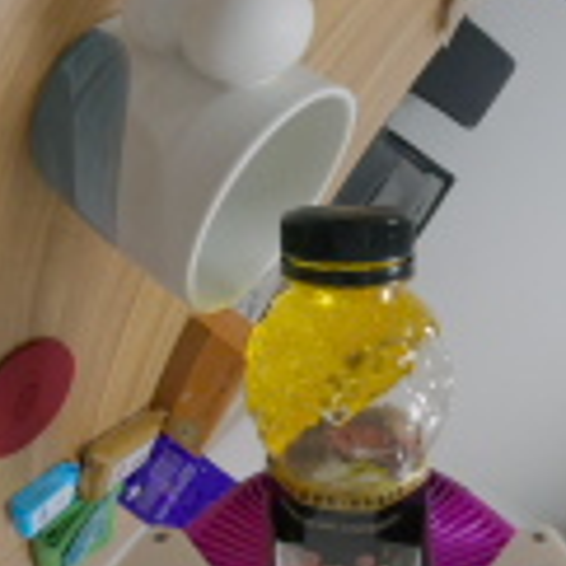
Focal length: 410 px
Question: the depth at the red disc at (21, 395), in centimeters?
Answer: 19.5 cm.

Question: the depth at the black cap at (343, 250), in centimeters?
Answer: 9.4 cm.

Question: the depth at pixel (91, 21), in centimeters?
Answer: 11.0 cm.

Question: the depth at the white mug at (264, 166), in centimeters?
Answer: 17.2 cm.

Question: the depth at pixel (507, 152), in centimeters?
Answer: 139.2 cm.

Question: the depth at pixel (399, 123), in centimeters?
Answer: 151.7 cm.

